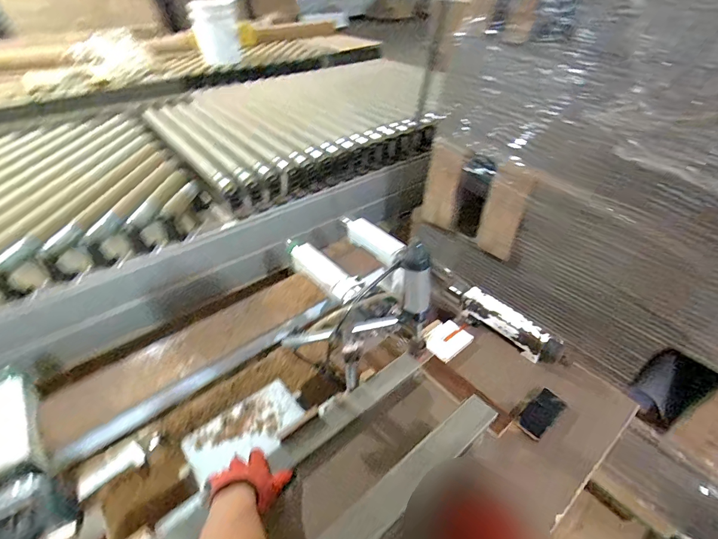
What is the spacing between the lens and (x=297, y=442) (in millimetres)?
677

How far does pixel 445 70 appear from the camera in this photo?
4.003 feet

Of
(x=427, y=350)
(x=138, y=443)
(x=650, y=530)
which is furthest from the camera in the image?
(x=650, y=530)

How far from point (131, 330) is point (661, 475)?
1710 mm

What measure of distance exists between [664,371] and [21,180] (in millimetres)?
2359

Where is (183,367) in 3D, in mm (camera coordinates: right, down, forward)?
(-413, 230, 891)

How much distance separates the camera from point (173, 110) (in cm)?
202.6

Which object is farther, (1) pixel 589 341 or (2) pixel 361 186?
(2) pixel 361 186

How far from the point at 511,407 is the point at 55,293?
126.1 cm

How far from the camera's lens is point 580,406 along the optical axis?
721 mm

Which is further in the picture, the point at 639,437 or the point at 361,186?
the point at 361,186

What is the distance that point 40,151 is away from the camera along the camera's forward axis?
1.672m

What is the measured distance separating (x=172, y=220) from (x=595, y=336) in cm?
138.7

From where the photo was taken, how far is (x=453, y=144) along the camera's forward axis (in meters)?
1.209

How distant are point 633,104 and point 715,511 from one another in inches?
42.68

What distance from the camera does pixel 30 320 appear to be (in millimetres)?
1124

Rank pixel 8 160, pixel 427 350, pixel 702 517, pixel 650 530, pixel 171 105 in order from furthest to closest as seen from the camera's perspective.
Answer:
pixel 171 105
pixel 8 160
pixel 650 530
pixel 702 517
pixel 427 350

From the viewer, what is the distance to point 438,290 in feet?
4.794

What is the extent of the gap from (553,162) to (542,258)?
11.31 inches

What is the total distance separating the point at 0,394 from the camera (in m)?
0.743

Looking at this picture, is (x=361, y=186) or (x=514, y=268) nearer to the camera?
(x=514, y=268)

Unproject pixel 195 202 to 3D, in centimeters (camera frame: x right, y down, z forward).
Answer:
(-58.2, -23.7, 134.9)

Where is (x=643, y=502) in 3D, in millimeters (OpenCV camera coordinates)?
(863, 707, 1150)
